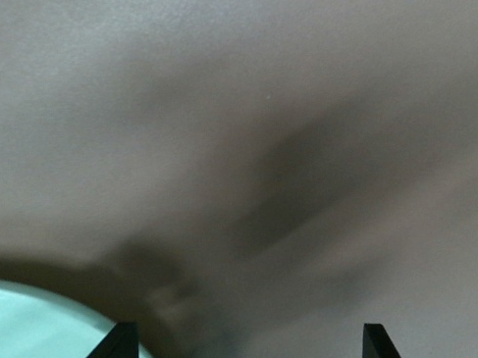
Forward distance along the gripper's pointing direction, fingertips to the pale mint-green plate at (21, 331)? 0.4 in
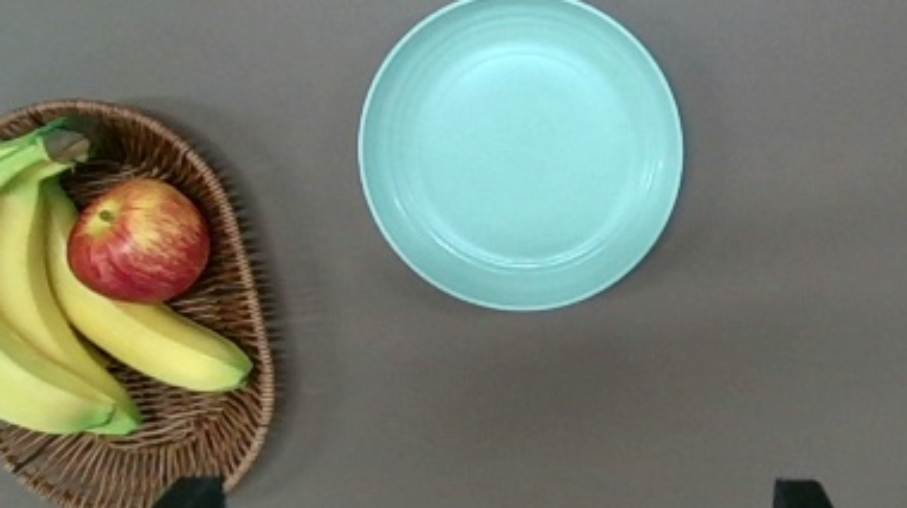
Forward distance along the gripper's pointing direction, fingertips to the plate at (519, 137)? 16.6 in
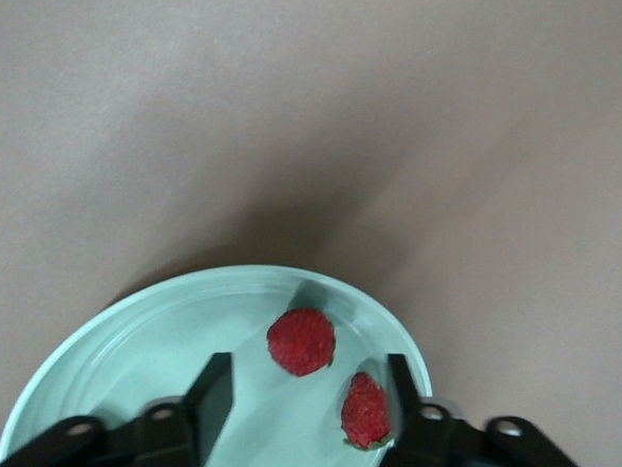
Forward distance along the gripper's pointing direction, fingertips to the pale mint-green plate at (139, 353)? 1.0 in
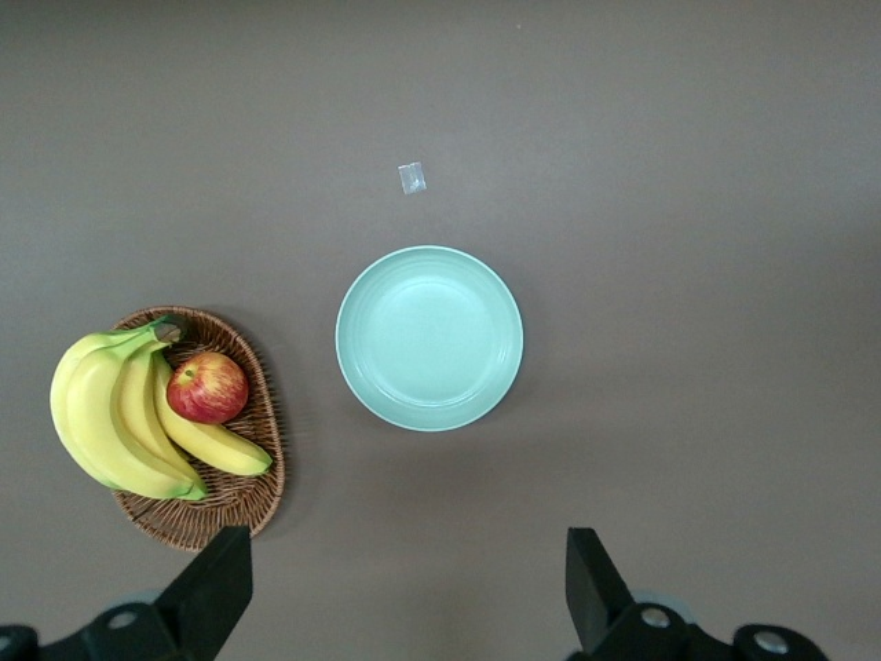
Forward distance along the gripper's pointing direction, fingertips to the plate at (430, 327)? 16.6 in
